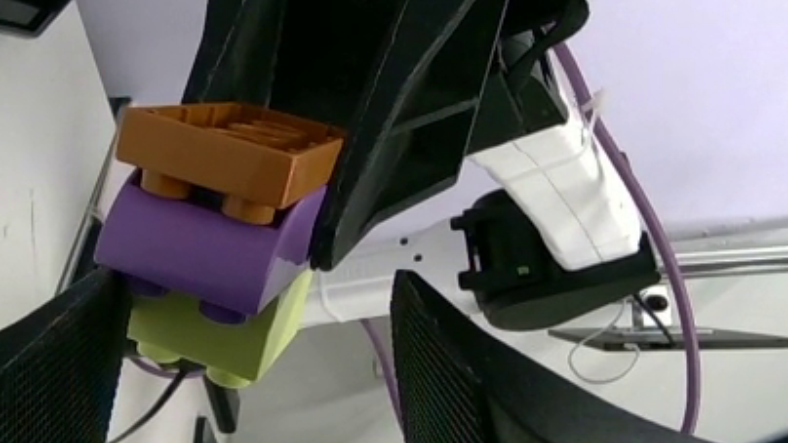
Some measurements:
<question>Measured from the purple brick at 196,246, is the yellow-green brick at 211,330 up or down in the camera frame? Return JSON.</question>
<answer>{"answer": "down"}</answer>
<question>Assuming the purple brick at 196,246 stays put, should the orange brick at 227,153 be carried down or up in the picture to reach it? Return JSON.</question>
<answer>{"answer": "down"}</answer>
